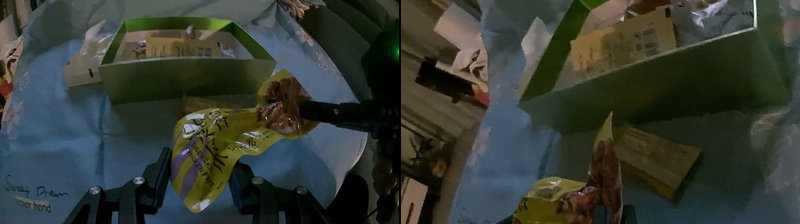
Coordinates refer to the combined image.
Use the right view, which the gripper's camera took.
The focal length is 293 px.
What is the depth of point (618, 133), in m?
0.27
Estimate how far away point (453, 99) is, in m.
1.39
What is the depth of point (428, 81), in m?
1.25
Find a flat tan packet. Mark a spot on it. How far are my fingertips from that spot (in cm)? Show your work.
Where the fingertips would meet: at (612, 218), depth ~ 12.9 cm
Flat tan packet: at (656, 161), depth ~ 21.9 cm
Ahead = object depth - fingertip depth = 21.9 - 12.9 = 9.0 cm
Right of the fingertips ~ 3.4 cm
Down from the fingertips ~ -2.0 cm
Straight-line distance = sqrt(ahead**2 + right**2 + down**2) = sqrt(9.0**2 + 3.4**2 + (-2.0)**2) = 9.8 cm
